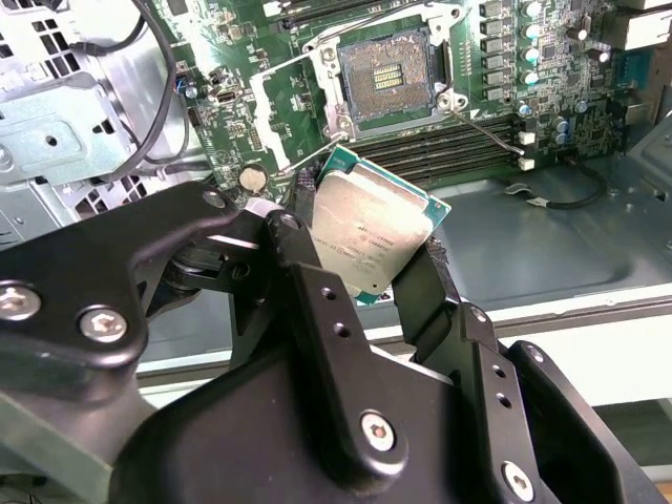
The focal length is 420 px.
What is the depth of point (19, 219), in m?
0.26
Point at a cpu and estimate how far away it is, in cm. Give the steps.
Location: (370, 233)
Edges: (314, 193), (411, 257)
Size in pixels = sqrt((411 - 314)**2 + (257 - 193)**2) = 116 px
Real size ~ 4.2 cm
Depth = focal length * real size / size in pixels = 420 * 4.2 / 116 = 15.2 cm
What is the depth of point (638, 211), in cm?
24.7
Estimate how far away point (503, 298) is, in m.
0.22
